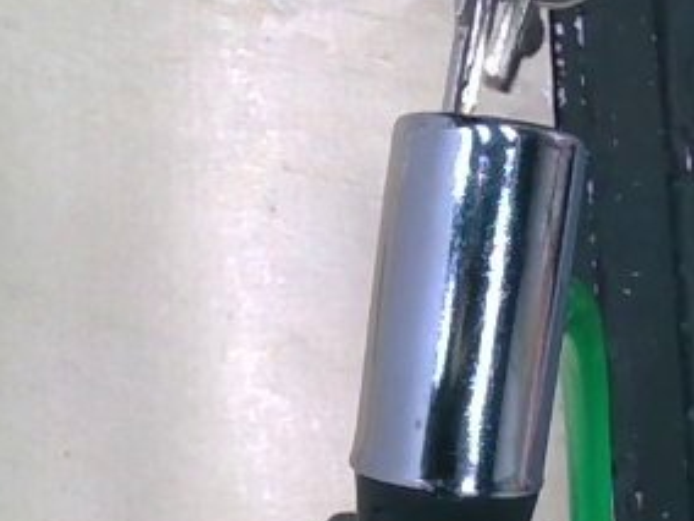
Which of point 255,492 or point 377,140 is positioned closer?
point 255,492

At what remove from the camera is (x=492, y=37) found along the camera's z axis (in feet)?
0.393

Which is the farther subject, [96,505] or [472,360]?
[96,505]

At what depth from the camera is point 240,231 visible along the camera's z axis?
1.327ft

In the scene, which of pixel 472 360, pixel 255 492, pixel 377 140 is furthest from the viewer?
pixel 377 140

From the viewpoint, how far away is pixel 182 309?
1.309 feet

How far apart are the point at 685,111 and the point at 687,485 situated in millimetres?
145

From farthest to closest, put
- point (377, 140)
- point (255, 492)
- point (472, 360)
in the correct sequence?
point (377, 140), point (255, 492), point (472, 360)

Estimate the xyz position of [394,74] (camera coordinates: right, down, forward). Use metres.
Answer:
(0.020, -0.071, 0.415)

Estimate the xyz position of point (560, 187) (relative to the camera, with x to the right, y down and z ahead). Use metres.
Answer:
(0.022, -0.008, 0.108)

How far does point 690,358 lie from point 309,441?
146 mm

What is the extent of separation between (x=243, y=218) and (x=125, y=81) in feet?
0.225

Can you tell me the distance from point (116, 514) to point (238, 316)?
8.3 cm

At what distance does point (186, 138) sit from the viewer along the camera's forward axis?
0.413 m

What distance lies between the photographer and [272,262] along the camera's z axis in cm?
40.1

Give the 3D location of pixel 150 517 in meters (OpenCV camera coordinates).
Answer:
(-0.070, 0.093, 0.383)

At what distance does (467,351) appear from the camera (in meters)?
0.107

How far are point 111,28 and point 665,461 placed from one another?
265mm

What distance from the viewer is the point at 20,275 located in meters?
0.404

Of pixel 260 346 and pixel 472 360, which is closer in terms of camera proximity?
pixel 472 360

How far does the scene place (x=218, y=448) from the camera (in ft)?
1.269

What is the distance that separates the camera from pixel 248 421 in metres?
0.389

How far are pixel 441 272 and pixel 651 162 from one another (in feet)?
1.030
